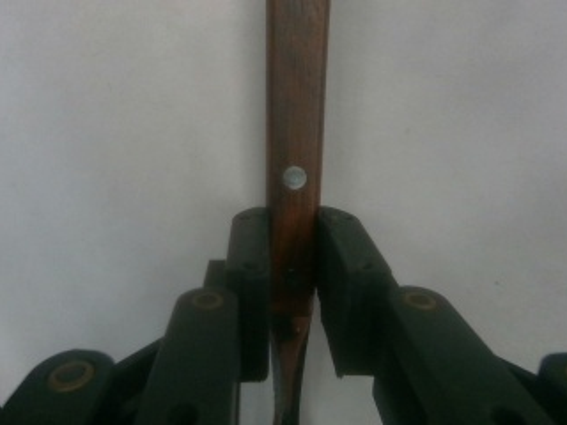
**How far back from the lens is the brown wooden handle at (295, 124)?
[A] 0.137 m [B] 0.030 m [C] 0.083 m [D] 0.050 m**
[C] 0.083 m

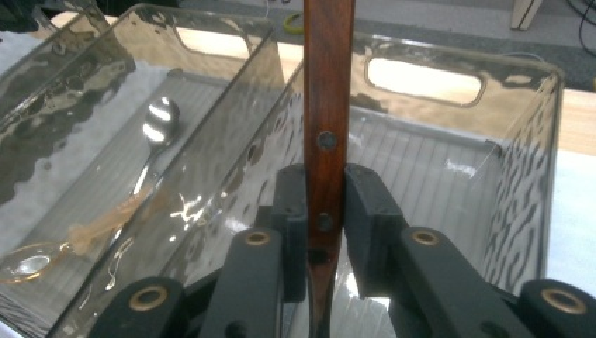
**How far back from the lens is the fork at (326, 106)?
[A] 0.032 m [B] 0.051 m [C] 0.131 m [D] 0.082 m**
[D] 0.082 m

